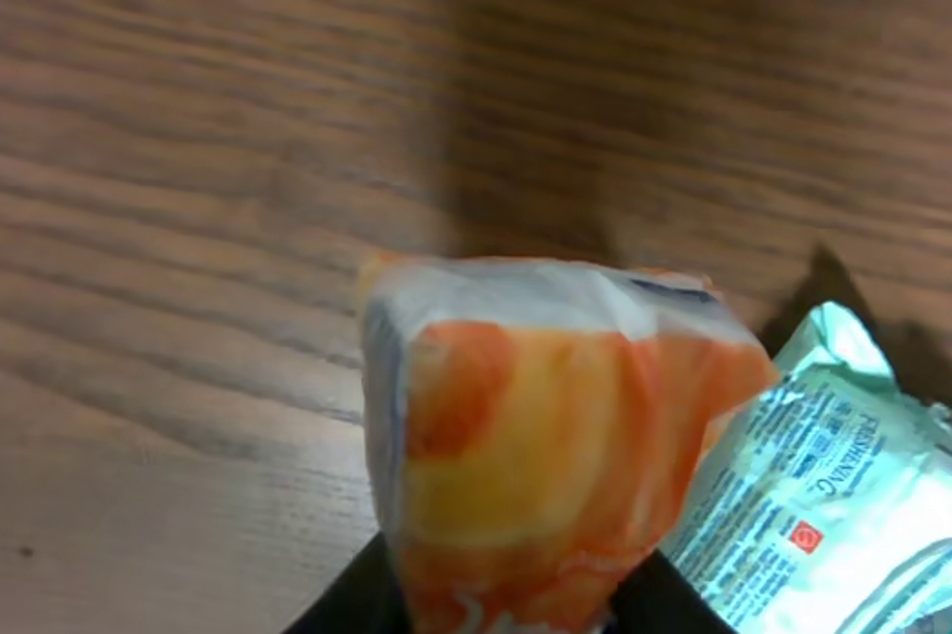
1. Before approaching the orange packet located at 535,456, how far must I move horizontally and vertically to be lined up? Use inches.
0.2 in to the right, then 1.2 in up
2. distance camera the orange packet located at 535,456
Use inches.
about 2.5 in
